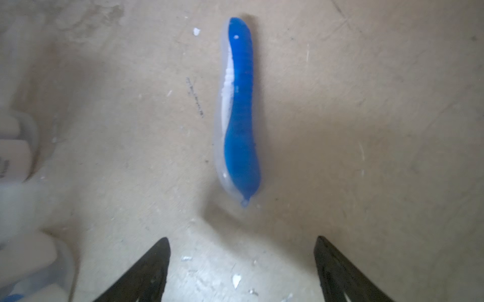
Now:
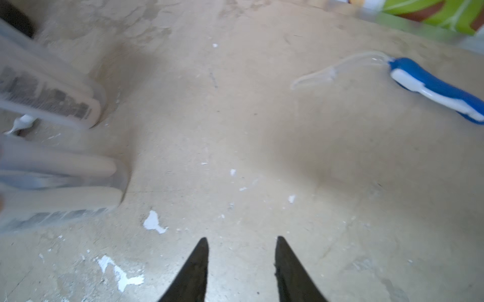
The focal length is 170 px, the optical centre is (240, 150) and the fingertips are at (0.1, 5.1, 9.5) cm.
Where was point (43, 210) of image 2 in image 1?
out of view
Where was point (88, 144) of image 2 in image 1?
[23, 207]
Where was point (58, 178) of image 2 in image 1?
out of view
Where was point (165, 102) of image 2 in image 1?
[120, 143]
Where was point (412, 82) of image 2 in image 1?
out of view
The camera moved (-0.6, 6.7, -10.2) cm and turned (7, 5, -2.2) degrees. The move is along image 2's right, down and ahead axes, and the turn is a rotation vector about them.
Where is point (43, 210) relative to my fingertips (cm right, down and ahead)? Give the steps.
Same point in image 1: out of view, so can't triangulate
Depth ~ 13.2 cm
Right of the camera ~ -15.3 cm
Down from the camera ~ 4.3 cm
From the fingertips = (right, down, depth) - fingertips = (-15.3, 4.3, 13.2) - (0.1, 5.1, 9.5) = (-15.4, -0.8, 3.7) cm
Between the fingers? no
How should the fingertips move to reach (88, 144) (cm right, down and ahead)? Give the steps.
Same point in image 1: (23, 207)
Lens distortion: small
Without the rotation = (23, 207) rotated by (-7, -5, 2.2) degrees = (-38, 230)
Disparity in x = -38 - 88 = -126 px
Pixels from centre = -38 - 240 = -278 px
Depth = (focal length * move right - pixels from centre * move ahead) / disparity = (170 * (-0.6) - (-278) * (-10.2)) / (-126) = (-102 - 2835.6) / (-126) = -2937.6 / (-126) = 23.3 cm
Right of the camera = (x - centre x) * depth / focal length = (88 - 240) * 23.3 / 170 = -20.8 cm
Down from the camera = (y - centre y) * depth / focal length = (144 - 150) * 23.3 / 170 = -0.8 cm
From the fingertips = (right, down, depth) - fingertips = (-20.8, -0.8, 23.3) - (0.1, 5.1, 9.5) = (-20.9, -5.9, 13.8) cm
Between the fingers? no
